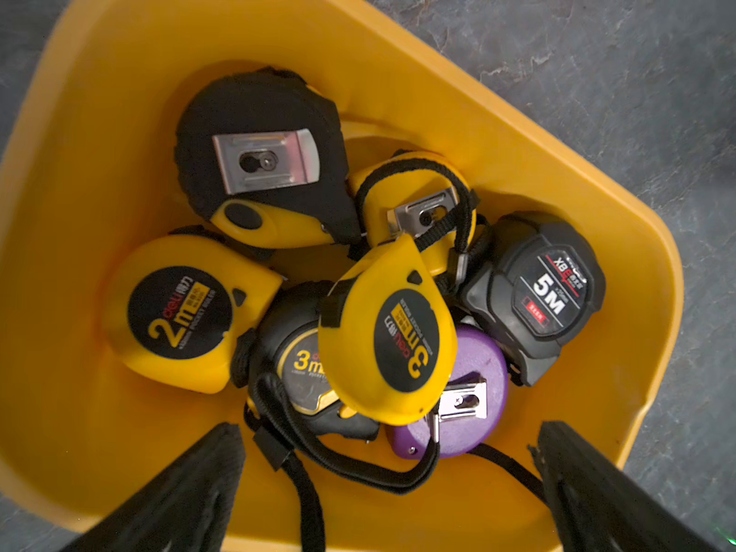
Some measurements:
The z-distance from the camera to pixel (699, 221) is 9 inches.
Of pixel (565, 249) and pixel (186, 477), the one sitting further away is pixel (565, 249).
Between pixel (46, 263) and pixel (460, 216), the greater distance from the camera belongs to pixel (460, 216).
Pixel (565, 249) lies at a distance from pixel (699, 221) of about 7 inches.
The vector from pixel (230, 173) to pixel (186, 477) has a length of 3 inches.
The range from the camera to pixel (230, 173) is 4 inches.
